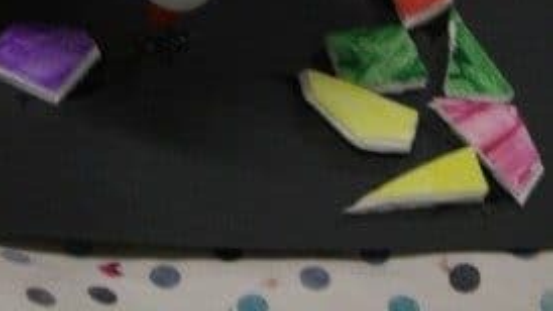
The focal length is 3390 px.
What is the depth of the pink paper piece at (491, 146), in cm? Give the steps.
Endpoints: (437, 97), (528, 200)
Physical size: about 4.7 cm
Size in pixels = sqrt((528 - 437)^2 + (200 - 97)^2) = 137 px
Distance from the camera = focal length * physical size / size in pixels = 3390 * 4.7 / 137 = 116.3 cm
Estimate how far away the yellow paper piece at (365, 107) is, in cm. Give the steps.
Endpoints: (298, 83), (416, 132)
Physical size: about 4.4 cm
Size in pixels = sqrt((416 - 298)^2 + (132 - 83)^2) = 128 px
Distance from the camera = focal length * physical size / size in pixels = 3390 * 4.4 / 128 = 116.5 cm
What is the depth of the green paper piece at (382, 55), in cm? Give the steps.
Endpoints: (328, 59), (422, 59)
Physical size: about 3.3 cm
Size in pixels = 422 - 328 = 94 px
Distance from the camera = focal length * physical size / size in pixels = 3390 * 3.3 / 94 = 119.0 cm
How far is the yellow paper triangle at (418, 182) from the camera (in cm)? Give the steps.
Endpoints: (347, 207), (488, 192)
Physical size: about 4.8 cm
Size in pixels = sqrt((488 - 347)^2 + (207 - 192)^2) = 142 px
Distance from the camera = focal length * physical size / size in pixels = 3390 * 4.8 / 142 = 114.6 cm
